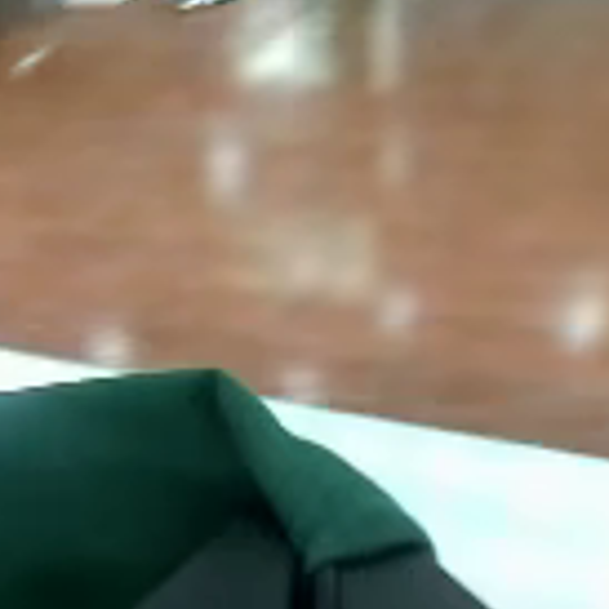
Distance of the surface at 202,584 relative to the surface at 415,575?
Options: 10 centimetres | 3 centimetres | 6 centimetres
3 centimetres
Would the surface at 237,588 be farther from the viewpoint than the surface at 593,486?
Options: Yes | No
No
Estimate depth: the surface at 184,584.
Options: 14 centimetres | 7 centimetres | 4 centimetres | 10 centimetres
14 centimetres
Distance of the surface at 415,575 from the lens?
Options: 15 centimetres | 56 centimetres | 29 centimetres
15 centimetres
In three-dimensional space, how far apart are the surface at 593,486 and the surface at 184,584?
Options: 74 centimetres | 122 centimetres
74 centimetres
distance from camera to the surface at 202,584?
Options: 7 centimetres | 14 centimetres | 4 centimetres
14 centimetres
